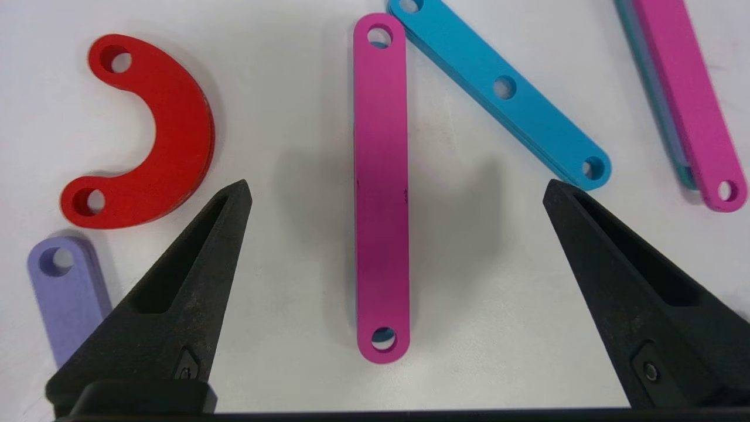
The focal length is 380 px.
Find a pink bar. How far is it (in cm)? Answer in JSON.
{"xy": [381, 136], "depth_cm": 14.2}
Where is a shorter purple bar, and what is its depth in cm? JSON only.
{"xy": [68, 289], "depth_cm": 12.8}
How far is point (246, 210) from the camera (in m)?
0.119
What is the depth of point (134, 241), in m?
0.138
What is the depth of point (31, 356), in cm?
13.2
